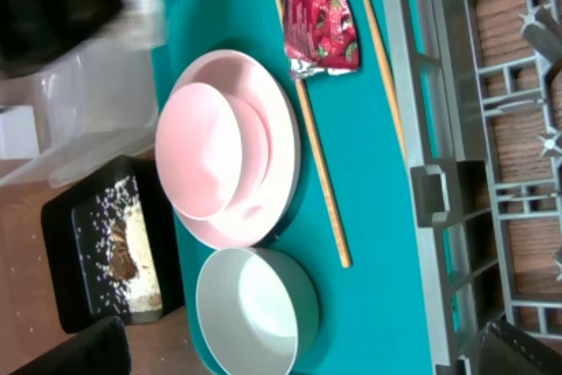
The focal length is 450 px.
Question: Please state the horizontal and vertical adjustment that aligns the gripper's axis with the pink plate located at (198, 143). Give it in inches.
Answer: Left: 4.1 in / down: 3.0 in.

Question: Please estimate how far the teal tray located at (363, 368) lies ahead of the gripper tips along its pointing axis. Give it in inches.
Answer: 7.5 in.

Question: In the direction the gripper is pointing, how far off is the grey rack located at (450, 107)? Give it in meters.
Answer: 0.164 m.

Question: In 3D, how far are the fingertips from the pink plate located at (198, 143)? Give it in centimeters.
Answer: 36.4 cm.

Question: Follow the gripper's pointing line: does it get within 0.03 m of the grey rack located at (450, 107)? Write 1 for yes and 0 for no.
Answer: 0

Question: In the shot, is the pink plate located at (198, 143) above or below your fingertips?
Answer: Above.

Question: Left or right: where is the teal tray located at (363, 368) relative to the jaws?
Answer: Right.

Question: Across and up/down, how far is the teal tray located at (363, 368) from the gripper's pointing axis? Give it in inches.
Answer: Right: 1.9 in / down: 8.5 in.

